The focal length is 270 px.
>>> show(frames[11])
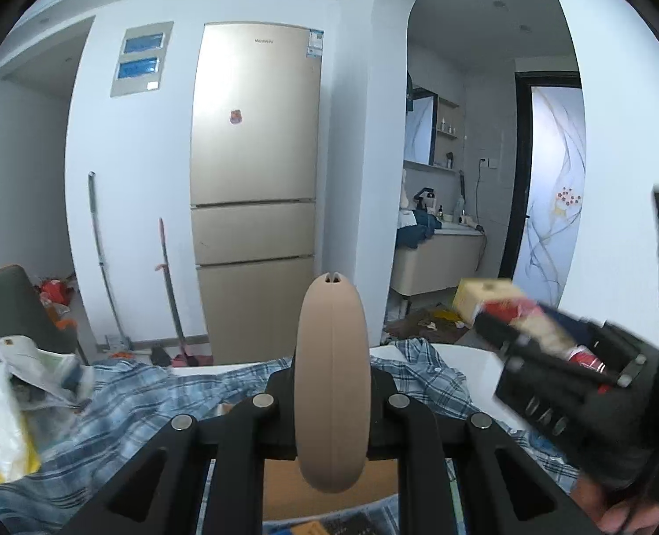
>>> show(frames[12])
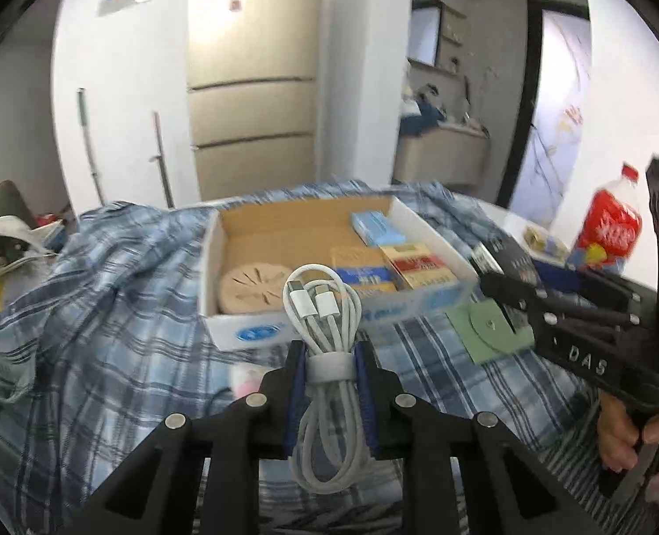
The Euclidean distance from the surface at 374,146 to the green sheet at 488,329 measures 1.3 m.
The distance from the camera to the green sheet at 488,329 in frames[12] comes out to 0.2 m.
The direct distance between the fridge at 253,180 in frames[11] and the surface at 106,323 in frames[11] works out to 1.4 m.
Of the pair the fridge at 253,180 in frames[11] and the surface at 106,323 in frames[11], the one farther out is the surface at 106,323 in frames[11].
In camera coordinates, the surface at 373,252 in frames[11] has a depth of 1.4 m.
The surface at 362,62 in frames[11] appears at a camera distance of 1.1 m.
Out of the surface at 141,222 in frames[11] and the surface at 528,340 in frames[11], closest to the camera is the surface at 528,340 in frames[11].
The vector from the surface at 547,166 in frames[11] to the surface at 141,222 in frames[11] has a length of 2.6 m.
